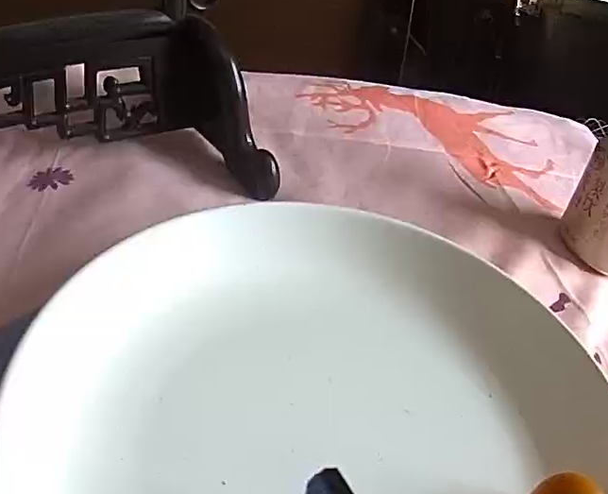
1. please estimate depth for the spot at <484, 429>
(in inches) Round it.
9 in
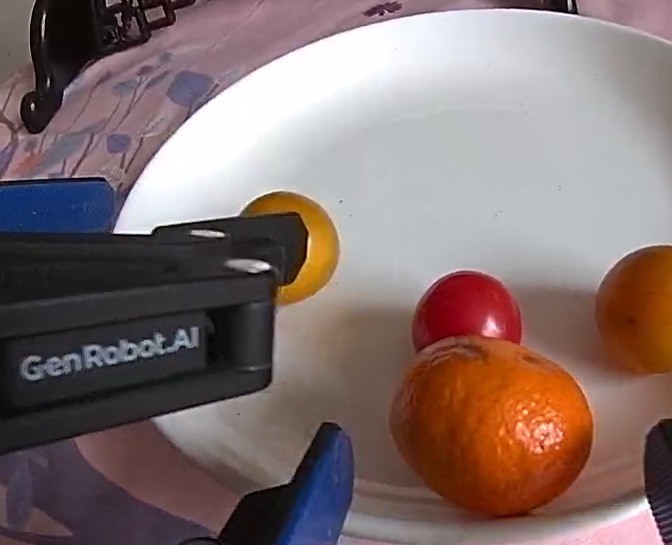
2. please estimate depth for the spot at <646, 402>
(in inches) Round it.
6 in
